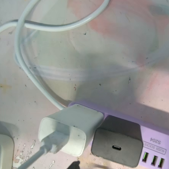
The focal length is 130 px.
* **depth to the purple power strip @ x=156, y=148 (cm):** 14.6
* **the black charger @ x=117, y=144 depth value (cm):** 11.6
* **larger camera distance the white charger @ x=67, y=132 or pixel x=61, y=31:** pixel x=61, y=31
